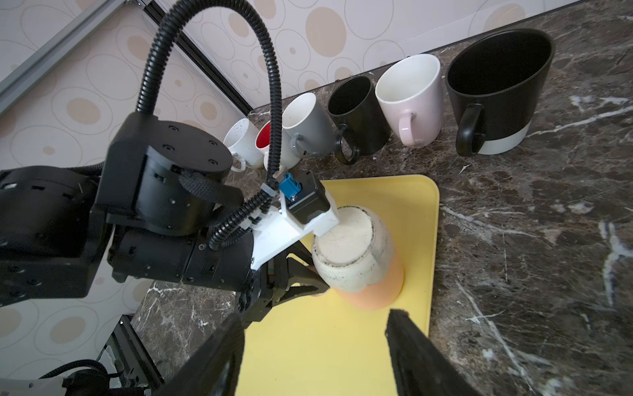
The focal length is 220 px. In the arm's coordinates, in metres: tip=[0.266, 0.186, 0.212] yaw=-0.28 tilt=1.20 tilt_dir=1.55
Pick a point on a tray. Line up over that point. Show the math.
Tray: pixel (325, 360)
Spot straight below the gripper: (419, 354)
Gap right in the image ≈ -0.112 m
Gap up in the image ≈ -0.002 m
Image right, in the arm's axes = (cos(yaw), sin(yaw)) = (cos(-0.28), sin(-0.28)) = (0.961, -0.276)
Image up, in the arm's axes = (-sin(yaw), cos(yaw)) = (0.276, 0.961)
Move = gap right × image right + gap up × image up = -0.112 × (0.961, -0.276) + (-0.002) × (0.276, 0.961) = (-0.108, 0.029) m
New position = tip + move = (0.266, 0.186) + (-0.108, 0.029) = (0.158, 0.215) m
Distance to move = √((-0.108)² + 0.029²) = 0.112 m
Lined up already (within 0.02 m)? 0.112 ≥ 0.02, so no
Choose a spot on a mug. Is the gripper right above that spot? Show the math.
Mug: pixel (359, 261)
Spot straight below the gripper: (419, 354)
Gap right in the image ≈ -0.014 m
Gap up in the image ≈ 0.062 m
Image right, in the arm's axes = (cos(yaw), sin(yaw)) = (cos(-0.28), sin(-0.28)) = (0.961, -0.276)
Image up, in the arm's axes = (-sin(yaw), cos(yaw)) = (0.276, 0.961)
Move = gap right × image right + gap up × image up = -0.014 × (0.961, -0.276) + 0.062 × (0.276, 0.961) = (0.004, 0.063) m
New position = tip + move = (0.266, 0.186) + (0.004, 0.063) = (0.270, 0.249) m
Distance to move = √(0.004² + 0.063²) = 0.063 m
Lined up (within 0.02 m)? 0.063 ≥ 0.02, so no
